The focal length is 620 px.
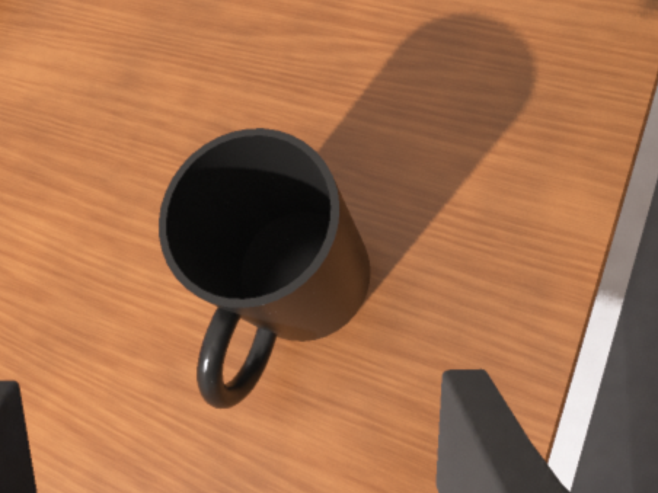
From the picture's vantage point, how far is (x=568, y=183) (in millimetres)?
301

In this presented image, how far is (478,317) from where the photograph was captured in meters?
0.29

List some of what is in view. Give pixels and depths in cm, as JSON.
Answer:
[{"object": "mug", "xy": [256, 246], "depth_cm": 31.6}]

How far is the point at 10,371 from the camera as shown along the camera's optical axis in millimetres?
326

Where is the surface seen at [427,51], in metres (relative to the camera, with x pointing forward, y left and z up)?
(0.333, -0.052, 0.105)

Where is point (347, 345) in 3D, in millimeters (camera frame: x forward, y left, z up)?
(298, -8, -47)

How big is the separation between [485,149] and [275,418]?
0.549 ft

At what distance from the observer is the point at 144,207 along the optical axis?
0.34 meters

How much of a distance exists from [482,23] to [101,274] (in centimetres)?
24.6

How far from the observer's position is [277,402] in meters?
0.30

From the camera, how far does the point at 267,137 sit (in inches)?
9.05

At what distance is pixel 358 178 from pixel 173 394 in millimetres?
145

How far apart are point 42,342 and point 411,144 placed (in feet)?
0.73

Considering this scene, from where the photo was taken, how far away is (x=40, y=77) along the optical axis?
37.7 cm

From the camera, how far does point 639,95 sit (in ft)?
1.00
